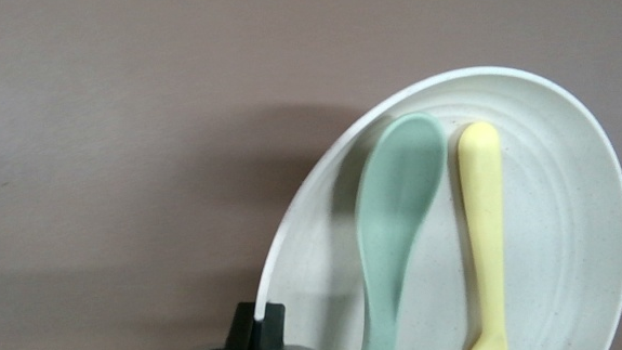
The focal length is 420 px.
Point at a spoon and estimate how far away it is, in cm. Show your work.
Pixel: (397, 214)
Edges: (364, 318), (418, 113)
Size in the image = sqrt((418 - 364)^2 + (318 - 113)^2) = 212 px
True size ≈ 9.4 cm
Distance = focal length * true size / size in the image = 420 * 9.4 / 212 = 18.6 cm
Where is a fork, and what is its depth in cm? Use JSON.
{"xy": [482, 236], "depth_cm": 19.8}
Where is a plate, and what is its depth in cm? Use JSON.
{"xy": [553, 245], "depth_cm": 21.1}
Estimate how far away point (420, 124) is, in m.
0.179
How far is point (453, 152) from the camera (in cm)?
19.4
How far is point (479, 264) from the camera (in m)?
0.202
